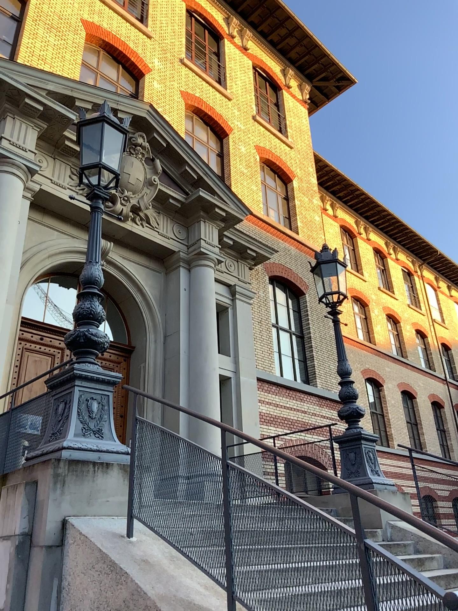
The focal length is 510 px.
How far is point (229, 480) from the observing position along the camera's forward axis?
282 centimetres

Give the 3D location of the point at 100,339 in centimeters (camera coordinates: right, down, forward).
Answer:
(-114, 35, 451)

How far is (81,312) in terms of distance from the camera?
466 centimetres

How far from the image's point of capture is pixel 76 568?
3166mm

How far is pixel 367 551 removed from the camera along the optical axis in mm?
1934

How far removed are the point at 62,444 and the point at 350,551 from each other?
97.8 inches

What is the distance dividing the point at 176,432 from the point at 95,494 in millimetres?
869

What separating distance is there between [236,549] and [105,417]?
184 cm

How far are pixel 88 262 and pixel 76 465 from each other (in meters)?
1.91

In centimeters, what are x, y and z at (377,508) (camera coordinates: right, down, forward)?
(57, 80, 193)

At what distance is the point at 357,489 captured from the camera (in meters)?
2.01

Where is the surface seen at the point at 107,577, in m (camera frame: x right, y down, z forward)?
(-0.70, 1.61, 2.94)

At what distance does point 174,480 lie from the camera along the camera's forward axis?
322 cm

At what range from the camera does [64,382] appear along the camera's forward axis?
4.41 meters

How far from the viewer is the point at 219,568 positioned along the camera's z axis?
2.72 metres

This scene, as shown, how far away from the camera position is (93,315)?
4605 mm
